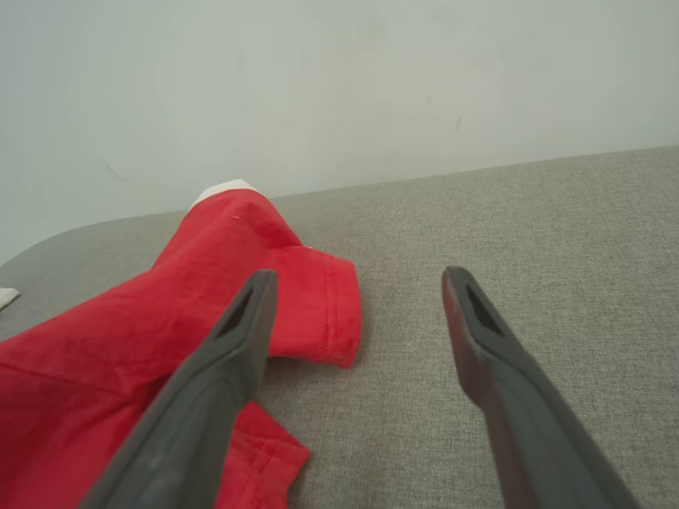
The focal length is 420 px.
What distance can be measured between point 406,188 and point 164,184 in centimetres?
45.9

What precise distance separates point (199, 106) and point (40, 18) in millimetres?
256

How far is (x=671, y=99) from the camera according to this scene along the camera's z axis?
1.341ft

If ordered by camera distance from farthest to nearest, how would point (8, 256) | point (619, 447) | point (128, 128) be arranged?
point (8, 256) → point (128, 128) → point (619, 447)

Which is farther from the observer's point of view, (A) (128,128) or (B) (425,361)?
(A) (128,128)

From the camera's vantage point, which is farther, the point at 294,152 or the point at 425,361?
the point at 294,152

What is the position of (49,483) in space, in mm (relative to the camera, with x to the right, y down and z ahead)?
(-104, 82, 156)

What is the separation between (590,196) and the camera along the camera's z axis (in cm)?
27.2

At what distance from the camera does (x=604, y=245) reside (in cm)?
22.6

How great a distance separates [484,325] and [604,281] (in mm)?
154

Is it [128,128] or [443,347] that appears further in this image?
[128,128]

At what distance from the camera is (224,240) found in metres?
0.224

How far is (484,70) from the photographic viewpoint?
45.1cm

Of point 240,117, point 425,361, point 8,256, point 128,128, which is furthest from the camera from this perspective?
point 8,256

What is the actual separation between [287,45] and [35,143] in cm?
49.9

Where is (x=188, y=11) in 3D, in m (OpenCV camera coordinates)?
(-0.186, -0.302, 0.512)

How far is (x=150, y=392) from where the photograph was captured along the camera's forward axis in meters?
0.179

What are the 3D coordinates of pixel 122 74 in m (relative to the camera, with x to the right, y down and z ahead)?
(-0.304, -0.253, 0.592)

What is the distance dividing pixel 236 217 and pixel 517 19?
0.379 meters

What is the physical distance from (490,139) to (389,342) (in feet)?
1.219

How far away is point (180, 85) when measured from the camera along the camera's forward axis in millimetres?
574

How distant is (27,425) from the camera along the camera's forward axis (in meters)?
0.161

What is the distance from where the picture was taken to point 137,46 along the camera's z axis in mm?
559
